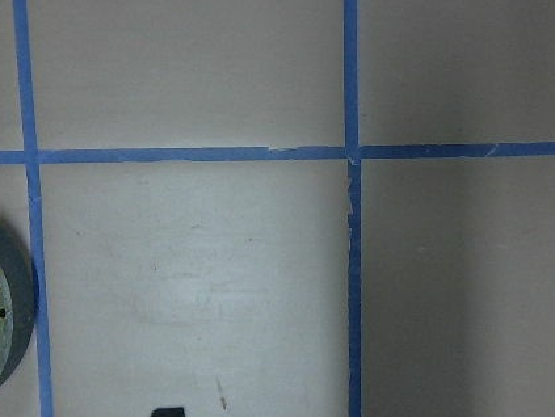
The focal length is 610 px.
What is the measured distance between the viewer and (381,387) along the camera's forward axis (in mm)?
474

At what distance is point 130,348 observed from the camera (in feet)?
1.588

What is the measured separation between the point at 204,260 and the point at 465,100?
9.06 inches

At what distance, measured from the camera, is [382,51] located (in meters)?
0.440

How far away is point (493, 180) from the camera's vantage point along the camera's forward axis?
44.6cm

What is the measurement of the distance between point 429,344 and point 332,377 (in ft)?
0.262

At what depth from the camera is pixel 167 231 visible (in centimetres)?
46.9

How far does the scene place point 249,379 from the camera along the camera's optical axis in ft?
1.578

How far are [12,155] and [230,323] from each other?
8.13 inches

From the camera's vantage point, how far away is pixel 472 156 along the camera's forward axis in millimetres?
445

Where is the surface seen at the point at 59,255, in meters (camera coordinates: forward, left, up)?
(0.478, 0.165, -0.035)

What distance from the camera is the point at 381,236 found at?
1.503 feet

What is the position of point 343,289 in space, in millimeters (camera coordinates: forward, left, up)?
(466, -50, -62)

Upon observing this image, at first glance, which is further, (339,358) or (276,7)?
(339,358)

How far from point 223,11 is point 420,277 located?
24.7cm

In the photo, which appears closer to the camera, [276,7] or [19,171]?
[276,7]

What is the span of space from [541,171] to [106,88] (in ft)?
1.078

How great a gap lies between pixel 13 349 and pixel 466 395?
0.348 metres

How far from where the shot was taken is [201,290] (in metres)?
0.474

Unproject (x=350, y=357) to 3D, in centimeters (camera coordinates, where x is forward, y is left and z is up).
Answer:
(47.3, -5.7, -11.6)
